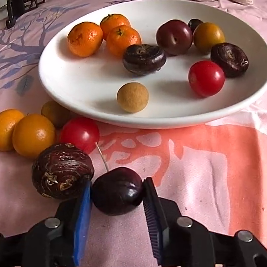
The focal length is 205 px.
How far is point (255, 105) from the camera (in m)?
0.156
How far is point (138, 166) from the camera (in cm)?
14.4
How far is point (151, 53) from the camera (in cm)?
17.8
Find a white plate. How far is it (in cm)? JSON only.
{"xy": [88, 89], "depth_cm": 19.5}
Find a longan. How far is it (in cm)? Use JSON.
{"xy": [132, 96], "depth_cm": 15.7}
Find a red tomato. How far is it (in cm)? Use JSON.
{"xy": [205, 78], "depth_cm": 14.8}
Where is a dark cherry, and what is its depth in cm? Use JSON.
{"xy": [118, 195], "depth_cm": 10.8}
